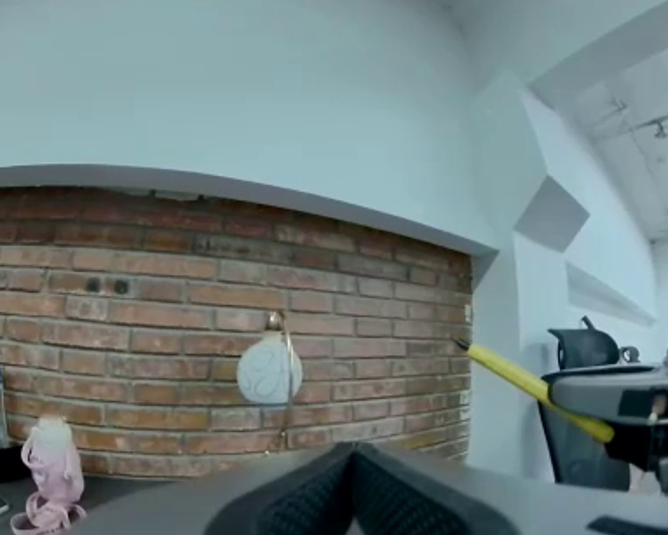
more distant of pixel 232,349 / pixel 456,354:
pixel 456,354
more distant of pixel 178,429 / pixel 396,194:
pixel 396,194
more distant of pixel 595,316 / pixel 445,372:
pixel 595,316
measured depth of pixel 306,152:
61.1 centimeters
